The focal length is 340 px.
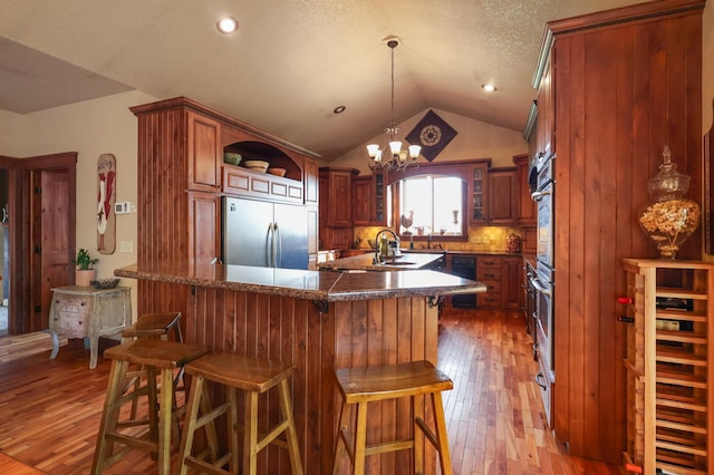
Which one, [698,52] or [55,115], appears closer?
[698,52]

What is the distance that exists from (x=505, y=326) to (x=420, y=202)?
2974mm

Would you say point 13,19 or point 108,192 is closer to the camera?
point 13,19

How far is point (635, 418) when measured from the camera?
1.74 m

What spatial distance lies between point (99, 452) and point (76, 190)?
3211mm

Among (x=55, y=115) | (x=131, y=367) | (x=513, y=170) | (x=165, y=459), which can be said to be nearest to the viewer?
(x=165, y=459)

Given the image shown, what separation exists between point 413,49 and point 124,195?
353 cm

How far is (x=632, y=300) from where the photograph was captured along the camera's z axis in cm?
176

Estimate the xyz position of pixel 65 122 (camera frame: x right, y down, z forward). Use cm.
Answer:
(-328, -130, 383)

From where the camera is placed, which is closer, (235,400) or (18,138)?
(235,400)

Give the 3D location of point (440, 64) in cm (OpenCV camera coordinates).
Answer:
(102, -214, 421)

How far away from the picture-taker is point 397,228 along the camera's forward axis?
267 inches

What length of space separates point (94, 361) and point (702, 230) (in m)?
4.52

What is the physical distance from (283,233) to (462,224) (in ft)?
12.0

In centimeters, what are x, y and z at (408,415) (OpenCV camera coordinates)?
(24, 81, 156)

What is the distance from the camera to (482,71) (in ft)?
12.9

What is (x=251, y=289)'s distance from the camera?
1.35 m

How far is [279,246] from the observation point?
4.06 metres

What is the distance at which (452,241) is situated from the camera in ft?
20.8

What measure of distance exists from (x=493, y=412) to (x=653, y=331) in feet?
3.97

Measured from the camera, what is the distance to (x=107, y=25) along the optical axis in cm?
252

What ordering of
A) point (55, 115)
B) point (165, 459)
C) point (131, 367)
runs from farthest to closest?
1. point (55, 115)
2. point (131, 367)
3. point (165, 459)

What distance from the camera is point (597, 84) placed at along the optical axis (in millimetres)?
1900
